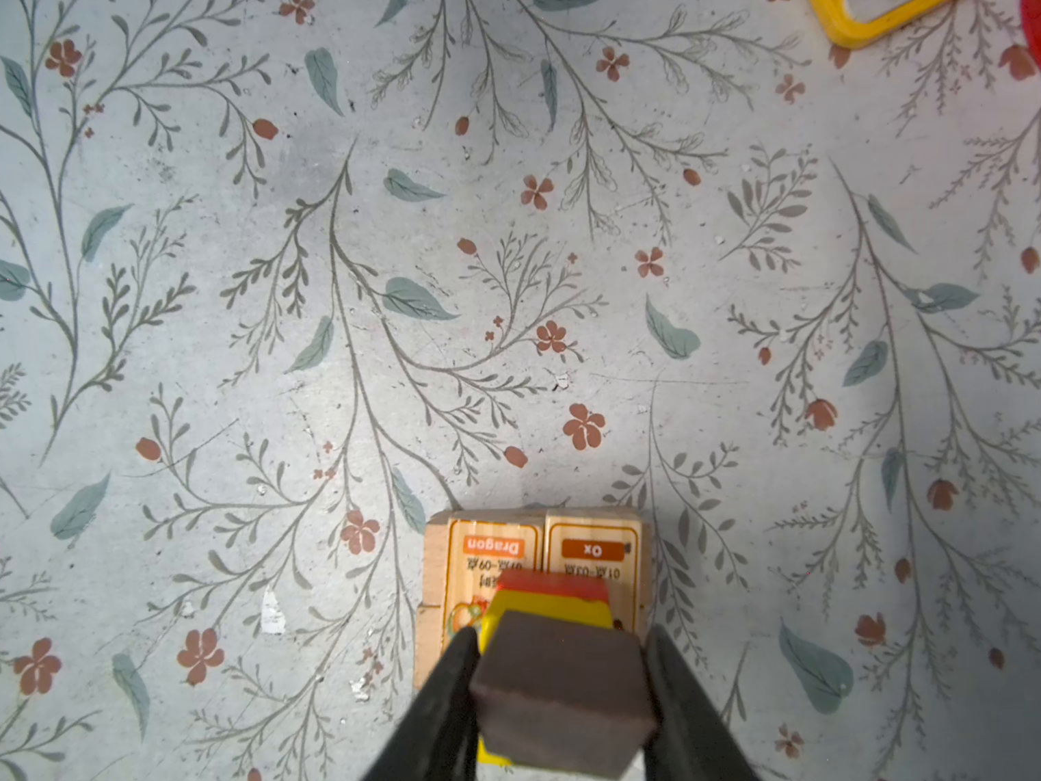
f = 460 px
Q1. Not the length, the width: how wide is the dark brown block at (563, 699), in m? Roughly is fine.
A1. 0.03 meters

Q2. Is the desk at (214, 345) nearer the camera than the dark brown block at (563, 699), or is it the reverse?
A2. The dark brown block

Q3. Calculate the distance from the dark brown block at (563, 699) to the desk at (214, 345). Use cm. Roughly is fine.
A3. 19 centimeters

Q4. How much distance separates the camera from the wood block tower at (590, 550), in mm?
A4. 136 millimeters

